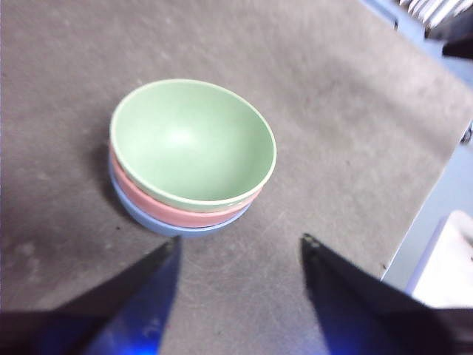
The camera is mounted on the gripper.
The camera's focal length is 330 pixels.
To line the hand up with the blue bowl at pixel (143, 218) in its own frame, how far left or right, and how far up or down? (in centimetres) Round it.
Shift 9 centimetres left and 6 centimetres down.

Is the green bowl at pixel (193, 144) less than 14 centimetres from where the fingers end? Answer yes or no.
no

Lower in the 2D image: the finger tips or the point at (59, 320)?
In the 2D image, the point at (59, 320) appears lower than the finger tips.

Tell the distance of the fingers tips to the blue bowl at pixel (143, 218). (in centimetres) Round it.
Looks like 18 centimetres.

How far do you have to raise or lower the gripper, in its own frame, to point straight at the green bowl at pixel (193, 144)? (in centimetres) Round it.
Go 3 centimetres down.

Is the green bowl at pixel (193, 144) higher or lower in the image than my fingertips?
In the image, the green bowl at pixel (193, 144) appears higher than the fingertips.

